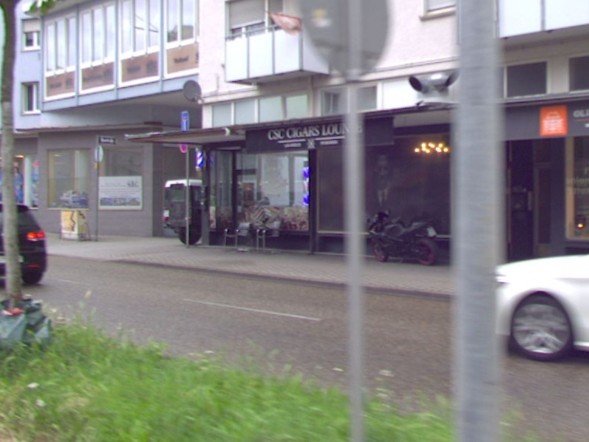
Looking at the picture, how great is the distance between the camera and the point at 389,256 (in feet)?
54.3

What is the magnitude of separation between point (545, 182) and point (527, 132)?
576 cm

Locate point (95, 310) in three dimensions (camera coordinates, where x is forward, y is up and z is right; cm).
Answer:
(1095, -118, -270)

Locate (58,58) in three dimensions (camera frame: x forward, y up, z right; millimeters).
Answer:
(31374, 6418, -9319)

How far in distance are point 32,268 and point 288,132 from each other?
6246mm

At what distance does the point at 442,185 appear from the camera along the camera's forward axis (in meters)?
16.4

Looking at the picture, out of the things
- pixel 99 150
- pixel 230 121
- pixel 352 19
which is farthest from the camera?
pixel 99 150

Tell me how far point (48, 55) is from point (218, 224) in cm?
1367

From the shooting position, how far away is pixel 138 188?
29738mm

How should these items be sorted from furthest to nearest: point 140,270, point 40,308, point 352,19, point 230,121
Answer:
point 230,121 > point 140,270 > point 40,308 > point 352,19

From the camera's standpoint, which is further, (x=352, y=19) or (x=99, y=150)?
(x=99, y=150)

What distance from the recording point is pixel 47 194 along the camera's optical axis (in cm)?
3209

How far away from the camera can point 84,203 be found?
31126mm

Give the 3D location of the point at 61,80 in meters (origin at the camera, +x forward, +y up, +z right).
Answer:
(31.00, 5.47, -9.04)

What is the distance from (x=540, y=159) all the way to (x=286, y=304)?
28.6 ft

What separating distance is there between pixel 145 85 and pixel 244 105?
602cm

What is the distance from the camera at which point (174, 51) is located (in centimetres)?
2513

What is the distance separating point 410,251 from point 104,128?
17941 mm

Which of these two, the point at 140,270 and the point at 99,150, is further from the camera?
the point at 99,150

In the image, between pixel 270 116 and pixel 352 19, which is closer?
pixel 352 19

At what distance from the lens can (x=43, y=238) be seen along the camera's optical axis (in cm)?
1283

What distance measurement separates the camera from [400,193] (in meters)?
17.2

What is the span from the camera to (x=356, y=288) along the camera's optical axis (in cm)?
1357
